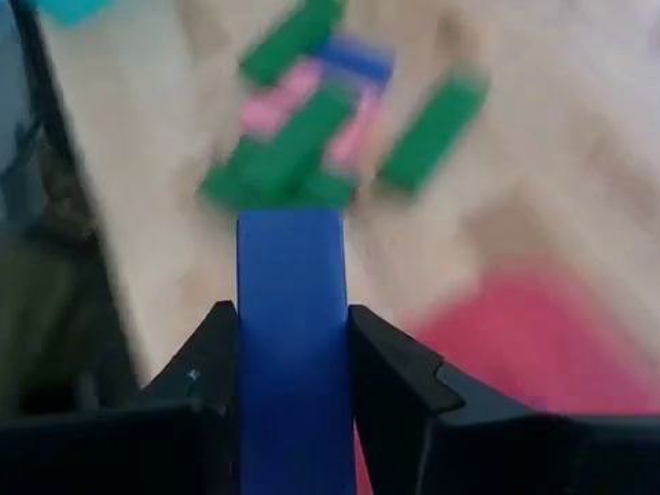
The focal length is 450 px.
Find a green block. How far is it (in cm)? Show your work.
Location: (424, 143)
Edge pixels: (418, 116), (454, 143)
Size in pixels = sqrt((454 - 418)**2 + (143 - 116)**2) = 45 px
Real size ~ 2.4 cm
Depth = focal length * real size / size in pixels = 450 * 2.4 / 45 = 24.0 cm
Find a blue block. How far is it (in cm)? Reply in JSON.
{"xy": [296, 414], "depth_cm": 8.7}
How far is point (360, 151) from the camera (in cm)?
25.6
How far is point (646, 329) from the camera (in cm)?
19.1
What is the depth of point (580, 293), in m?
0.202
